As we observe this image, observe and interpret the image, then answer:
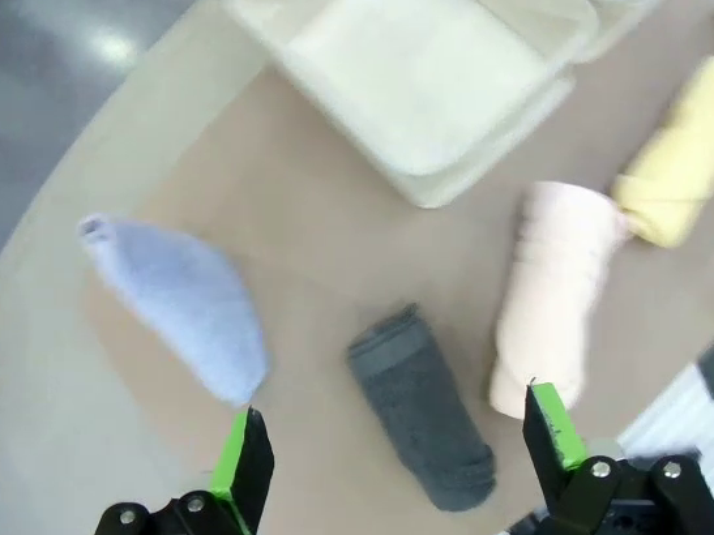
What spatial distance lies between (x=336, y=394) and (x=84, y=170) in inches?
63.52

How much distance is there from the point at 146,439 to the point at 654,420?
1.59 metres

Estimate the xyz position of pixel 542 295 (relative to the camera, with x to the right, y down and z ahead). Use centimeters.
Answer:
(16.1, 2.4, 39.0)

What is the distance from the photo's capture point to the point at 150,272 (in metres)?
0.40

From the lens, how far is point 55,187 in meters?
1.65

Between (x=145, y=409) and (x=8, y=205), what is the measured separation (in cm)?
183.3

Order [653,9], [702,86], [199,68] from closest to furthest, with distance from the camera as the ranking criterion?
[702,86] → [653,9] → [199,68]

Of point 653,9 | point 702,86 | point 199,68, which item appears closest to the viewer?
point 702,86

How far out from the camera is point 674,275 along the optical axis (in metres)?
0.43

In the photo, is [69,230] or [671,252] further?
[69,230]

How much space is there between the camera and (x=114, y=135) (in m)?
1.59

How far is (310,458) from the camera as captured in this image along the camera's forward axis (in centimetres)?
51.0

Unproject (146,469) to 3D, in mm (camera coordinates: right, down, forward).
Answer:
(-778, 749, 1531)

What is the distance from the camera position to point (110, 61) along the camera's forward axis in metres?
1.63

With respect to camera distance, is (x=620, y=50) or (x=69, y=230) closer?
(x=620, y=50)

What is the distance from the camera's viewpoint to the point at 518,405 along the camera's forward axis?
1.315ft

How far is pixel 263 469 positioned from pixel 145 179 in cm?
164.1

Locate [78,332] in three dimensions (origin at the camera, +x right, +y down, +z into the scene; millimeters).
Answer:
(-1073, 248, 1602)

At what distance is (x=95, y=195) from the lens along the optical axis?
1.60 meters

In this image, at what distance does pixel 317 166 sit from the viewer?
512 millimetres

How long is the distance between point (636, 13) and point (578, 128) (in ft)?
0.51

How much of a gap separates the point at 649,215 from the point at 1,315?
2.34 metres

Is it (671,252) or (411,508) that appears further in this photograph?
(411,508)
